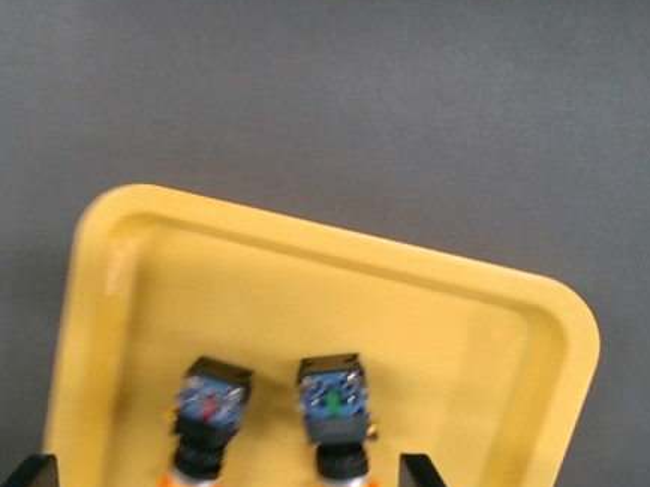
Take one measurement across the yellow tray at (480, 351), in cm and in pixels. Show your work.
Real size ~ 26.9 cm
Edge pixels: (51, 400), (556, 473)
Size in the image = sqrt((556 - 51)**2 + (473 - 400)**2) = 510 px
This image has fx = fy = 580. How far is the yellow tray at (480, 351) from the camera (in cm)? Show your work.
Distance from the camera = focal length * real size / size in the image = 580 * 26.9 / 510 = 30.6 cm
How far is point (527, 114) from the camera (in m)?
0.288
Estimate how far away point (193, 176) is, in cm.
31.8
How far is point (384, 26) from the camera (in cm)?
29.1
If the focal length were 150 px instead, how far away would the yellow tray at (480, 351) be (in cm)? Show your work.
Distance from the camera = focal length * real size / size in the image = 150 * 26.9 / 510 = 7.9 cm
